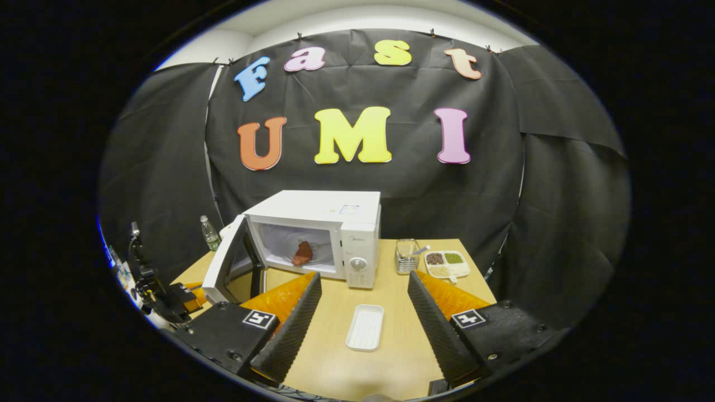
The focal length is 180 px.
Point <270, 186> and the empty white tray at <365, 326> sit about eighty-eight centimetres from each other.
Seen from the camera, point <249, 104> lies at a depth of seventy-five centimetres.
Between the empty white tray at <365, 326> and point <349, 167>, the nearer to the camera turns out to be the empty white tray at <365, 326>.
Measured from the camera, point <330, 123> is seventy-seven centimetres away.
